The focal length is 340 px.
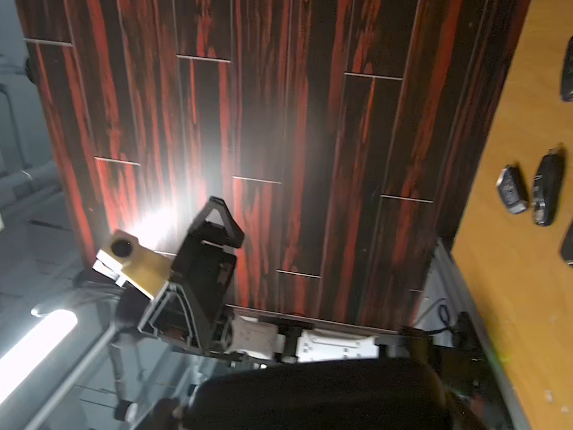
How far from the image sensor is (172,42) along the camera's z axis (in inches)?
27.11

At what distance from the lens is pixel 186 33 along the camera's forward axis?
675 millimetres

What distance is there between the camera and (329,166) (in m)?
0.729

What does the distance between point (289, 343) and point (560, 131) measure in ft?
1.648

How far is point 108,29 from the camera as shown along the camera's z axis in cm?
70.4

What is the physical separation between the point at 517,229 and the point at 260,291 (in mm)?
625

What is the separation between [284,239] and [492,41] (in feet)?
1.804

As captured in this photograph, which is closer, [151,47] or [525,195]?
[525,195]

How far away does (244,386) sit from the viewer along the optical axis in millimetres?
78

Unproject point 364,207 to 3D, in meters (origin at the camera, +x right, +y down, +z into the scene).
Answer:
(0.176, -0.015, 0.752)

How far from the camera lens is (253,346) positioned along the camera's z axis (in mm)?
564

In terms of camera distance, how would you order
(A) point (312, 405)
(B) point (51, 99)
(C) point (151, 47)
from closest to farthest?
(A) point (312, 405)
(C) point (151, 47)
(B) point (51, 99)

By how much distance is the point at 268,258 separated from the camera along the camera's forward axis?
0.864m

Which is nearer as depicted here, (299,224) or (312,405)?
(312,405)

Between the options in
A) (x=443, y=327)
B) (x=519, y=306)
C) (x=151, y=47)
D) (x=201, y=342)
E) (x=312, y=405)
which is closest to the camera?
(x=312, y=405)

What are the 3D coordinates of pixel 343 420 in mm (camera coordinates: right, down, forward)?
(12, 41, 72)

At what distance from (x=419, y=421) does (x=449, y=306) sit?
64.4 cm

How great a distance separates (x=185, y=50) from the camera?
2.263 feet

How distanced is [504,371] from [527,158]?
26.9 centimetres

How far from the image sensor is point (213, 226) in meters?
0.399

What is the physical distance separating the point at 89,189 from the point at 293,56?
60.9 centimetres

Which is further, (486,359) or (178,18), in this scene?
(178,18)

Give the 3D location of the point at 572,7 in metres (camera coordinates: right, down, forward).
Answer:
(0.344, -0.232, 0.400)
